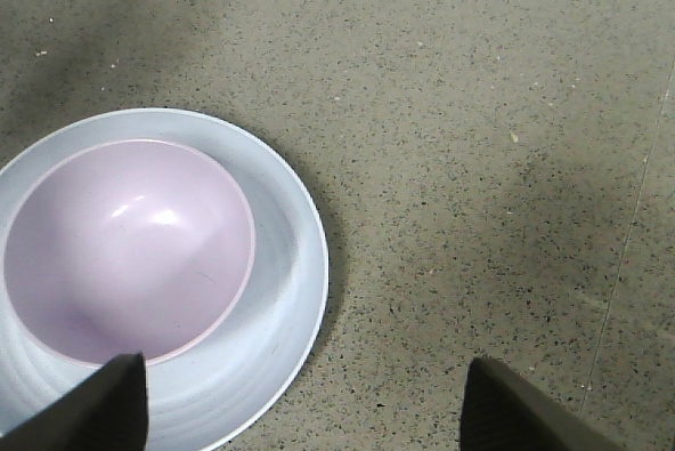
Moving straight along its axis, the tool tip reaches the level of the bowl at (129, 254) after 22.1 cm.
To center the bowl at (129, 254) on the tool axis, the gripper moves 10.8 cm left and 5.2 cm down.
